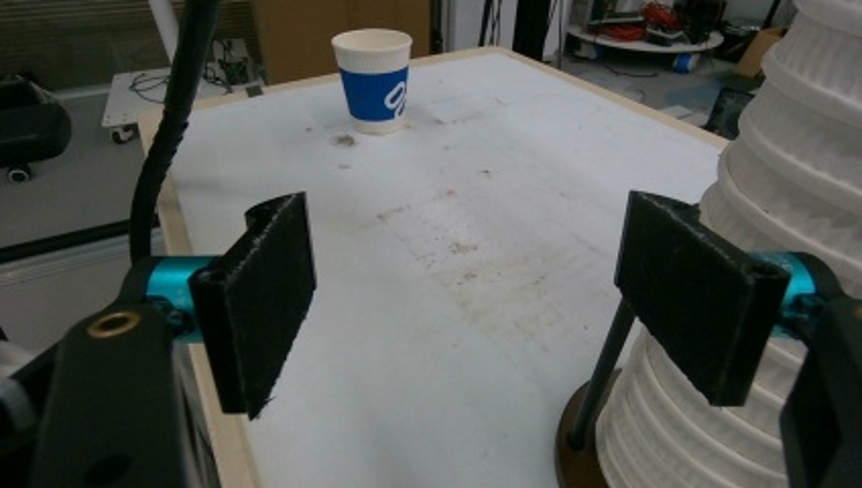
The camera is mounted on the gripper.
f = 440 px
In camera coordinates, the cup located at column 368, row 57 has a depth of 425mm.
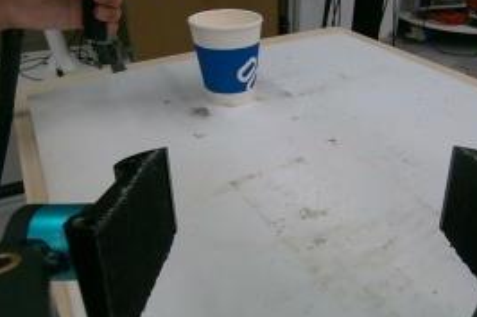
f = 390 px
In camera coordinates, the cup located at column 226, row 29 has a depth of 397mm.
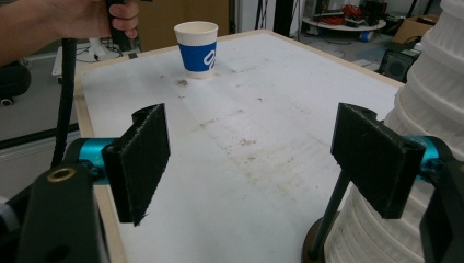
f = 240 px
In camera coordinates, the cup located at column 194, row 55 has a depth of 441mm.
